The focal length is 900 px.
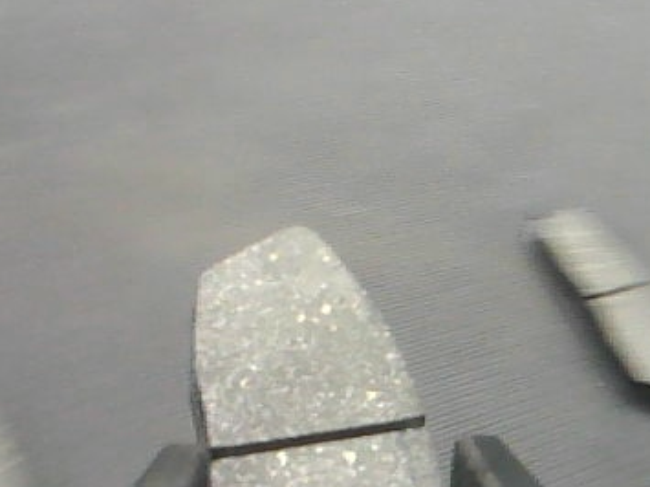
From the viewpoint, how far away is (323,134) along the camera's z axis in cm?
44.2

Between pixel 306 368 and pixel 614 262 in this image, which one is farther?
pixel 614 262

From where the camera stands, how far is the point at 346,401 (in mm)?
134

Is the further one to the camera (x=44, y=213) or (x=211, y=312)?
(x=44, y=213)

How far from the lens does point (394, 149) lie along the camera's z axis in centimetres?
44.9

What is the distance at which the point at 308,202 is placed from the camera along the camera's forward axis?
1.349 feet

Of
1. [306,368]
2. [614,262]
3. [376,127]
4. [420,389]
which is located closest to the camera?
[306,368]

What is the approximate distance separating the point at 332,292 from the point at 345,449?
3.2cm

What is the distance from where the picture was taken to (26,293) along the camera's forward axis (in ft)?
1.129

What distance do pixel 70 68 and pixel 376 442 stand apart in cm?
33.8

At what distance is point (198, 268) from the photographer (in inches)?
14.67

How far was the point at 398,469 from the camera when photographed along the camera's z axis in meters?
0.124

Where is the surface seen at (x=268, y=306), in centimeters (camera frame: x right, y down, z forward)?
(-0.9, 1.0, 14.9)

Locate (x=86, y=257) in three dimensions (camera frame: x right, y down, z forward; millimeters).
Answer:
(-95, 6, 361)

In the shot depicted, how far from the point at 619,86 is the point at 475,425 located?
26.5 centimetres

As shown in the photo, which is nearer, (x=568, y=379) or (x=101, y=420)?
(x=101, y=420)

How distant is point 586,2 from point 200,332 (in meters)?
0.504

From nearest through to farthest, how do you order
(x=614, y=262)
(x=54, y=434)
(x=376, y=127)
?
(x=54, y=434)
(x=614, y=262)
(x=376, y=127)

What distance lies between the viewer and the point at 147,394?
13.05 inches

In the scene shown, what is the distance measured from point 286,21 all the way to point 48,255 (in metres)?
0.201

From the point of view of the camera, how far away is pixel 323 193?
0.418 meters

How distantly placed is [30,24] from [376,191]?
0.181 meters

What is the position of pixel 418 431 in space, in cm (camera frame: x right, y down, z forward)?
(1.3, 2.7, 12.9)
